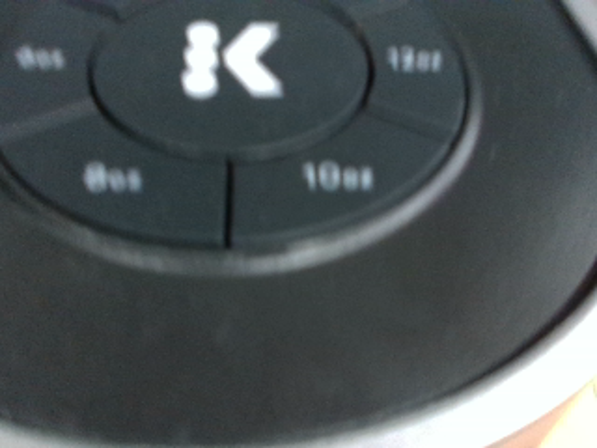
<question>the depth at point (422, 135)?
A: 0.02 meters
B: 0.03 meters
C: 0.05 meters
D: 0.07 meters</question>
<answer>D: 0.07 meters</answer>
<question>What's the distance from my viewpoint to point (474, 118)?
A: 0.04 meters
B: 0.02 meters
C: 0.01 meters
D: 0.08 meters</question>
<answer>D: 0.08 meters</answer>
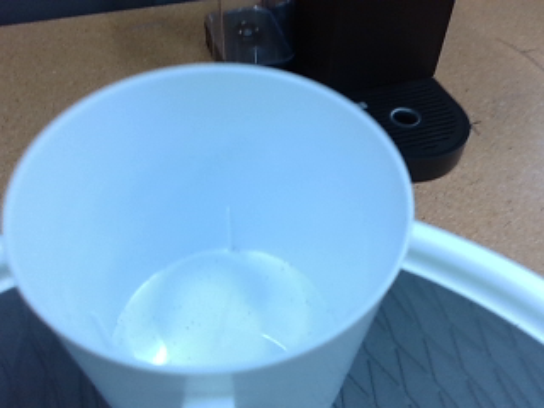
<question>the depth at point (264, 221)?
A: 0.24 meters
B: 0.15 meters
C: 0.10 meters</question>
<answer>B: 0.15 meters</answer>
<question>What's the distance from my viewpoint to point (481, 371)?
A: 0.23 meters
B: 0.16 meters</question>
<answer>B: 0.16 meters</answer>
